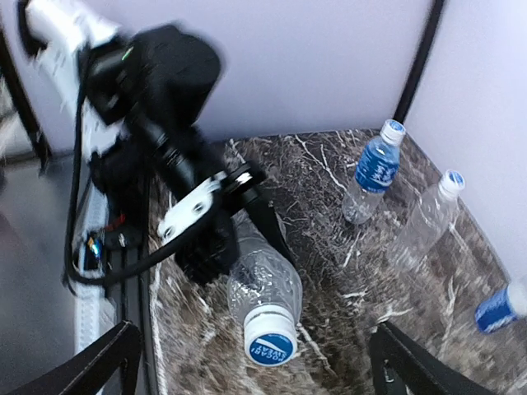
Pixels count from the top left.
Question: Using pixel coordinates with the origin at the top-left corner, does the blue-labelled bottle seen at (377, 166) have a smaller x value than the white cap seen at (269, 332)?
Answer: no

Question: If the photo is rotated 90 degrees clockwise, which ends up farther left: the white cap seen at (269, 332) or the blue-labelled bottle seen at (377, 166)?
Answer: the white cap

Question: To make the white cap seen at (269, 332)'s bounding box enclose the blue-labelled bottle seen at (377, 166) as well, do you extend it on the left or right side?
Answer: right

